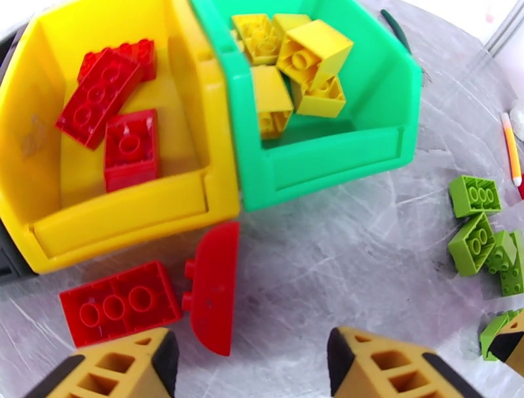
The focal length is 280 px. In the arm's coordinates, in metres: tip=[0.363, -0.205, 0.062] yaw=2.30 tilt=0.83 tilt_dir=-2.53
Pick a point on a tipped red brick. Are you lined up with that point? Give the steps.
Tipped red brick: at (213, 288)
Where the gripper would land if lowered straight down: (245, 325)
Offset right in the image ≈ -0.017 m
Offset up in the image ≈ 0.021 m
Image right, in the arm's axes = (cos(yaw), sin(yaw)) = (cos(2.30), sin(2.30)) = (-0.666, 0.746)
Image up, in the arm's axes = (-sin(yaw), cos(yaw)) = (-0.746, -0.666)
Move = offset right × image right + offset up × image up = -0.017 × (-0.666, 0.746) + 0.021 × (-0.746, -0.666) = (-0.004, -0.027) m
New position = tip + move = (0.363, -0.205) + (-0.004, -0.027) = (0.359, -0.232) m
Length of the move = √((-0.004)² + (-0.027)²) = 0.027 m
Lined up (within 0.02 m)? 0.027 ≥ 0.02, so no
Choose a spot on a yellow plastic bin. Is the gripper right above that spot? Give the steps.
Yellow plastic bin: at (130, 213)
Where the gripper would land if lowered straight down: (245, 325)
Offset right in the image ≈ -0.056 m
Offset up in the image ≈ 0.051 m
Image right, in the arm's axes = (cos(yaw), sin(yaw)) = (cos(2.30), sin(2.30)) = (-0.666, 0.746)
Image up, in the arm's axes = (-sin(yaw), cos(yaw)) = (-0.746, -0.666)
Move = offset right × image right + offset up × image up = -0.056 × (-0.666, 0.746) + 0.051 × (-0.746, -0.666) = (-0.001, -0.076) m
New position = tip + move = (0.363, -0.205) + (-0.001, -0.076) = (0.362, -0.281) m
Length of the move = √((-0.001)² + (-0.076)²) = 0.076 m
Lined up (within 0.02 m)? 0.076 ≥ 0.02, so no
